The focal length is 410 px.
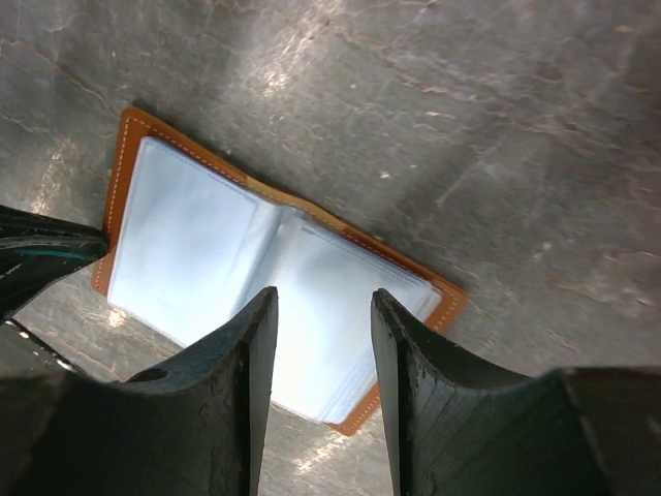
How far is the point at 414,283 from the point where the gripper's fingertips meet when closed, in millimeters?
39

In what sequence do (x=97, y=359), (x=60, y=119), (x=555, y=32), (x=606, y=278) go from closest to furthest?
(x=555, y=32) → (x=606, y=278) → (x=60, y=119) → (x=97, y=359)

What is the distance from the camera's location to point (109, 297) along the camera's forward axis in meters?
0.20

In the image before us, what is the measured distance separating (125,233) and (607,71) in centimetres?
19.5

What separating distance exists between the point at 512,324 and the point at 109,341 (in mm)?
213

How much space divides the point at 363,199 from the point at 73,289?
6.67 inches

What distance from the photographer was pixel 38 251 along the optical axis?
16.1 centimetres

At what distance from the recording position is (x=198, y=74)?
0.15m

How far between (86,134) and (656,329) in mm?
248

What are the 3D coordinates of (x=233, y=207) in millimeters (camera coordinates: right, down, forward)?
(-38, -17, 164)

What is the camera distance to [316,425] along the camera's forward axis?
8.67 inches

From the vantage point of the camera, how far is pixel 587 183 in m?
0.14

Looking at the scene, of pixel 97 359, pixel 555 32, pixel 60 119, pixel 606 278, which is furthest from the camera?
pixel 97 359

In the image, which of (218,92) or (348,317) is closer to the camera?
(218,92)

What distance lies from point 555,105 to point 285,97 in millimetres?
92

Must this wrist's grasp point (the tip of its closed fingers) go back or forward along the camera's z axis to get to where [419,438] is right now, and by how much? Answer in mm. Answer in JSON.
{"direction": "back", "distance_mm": 78}

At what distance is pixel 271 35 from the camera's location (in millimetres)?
142

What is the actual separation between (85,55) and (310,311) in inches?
5.50

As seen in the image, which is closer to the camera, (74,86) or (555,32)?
(555,32)

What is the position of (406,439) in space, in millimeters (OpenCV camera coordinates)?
(16, 39, 82)

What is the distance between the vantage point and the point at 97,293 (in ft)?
0.71

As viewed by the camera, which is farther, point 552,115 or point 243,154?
point 243,154

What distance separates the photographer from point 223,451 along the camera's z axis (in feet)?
0.23

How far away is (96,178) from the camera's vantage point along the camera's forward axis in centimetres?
18.5

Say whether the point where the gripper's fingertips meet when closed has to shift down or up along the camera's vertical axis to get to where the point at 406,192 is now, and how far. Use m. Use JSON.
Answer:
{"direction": "up", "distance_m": 0.039}

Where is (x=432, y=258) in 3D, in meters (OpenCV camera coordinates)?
(0.042, 0.004, 0.163)

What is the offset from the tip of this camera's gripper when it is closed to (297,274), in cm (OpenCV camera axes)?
(-1.1, -0.7, 2.4)
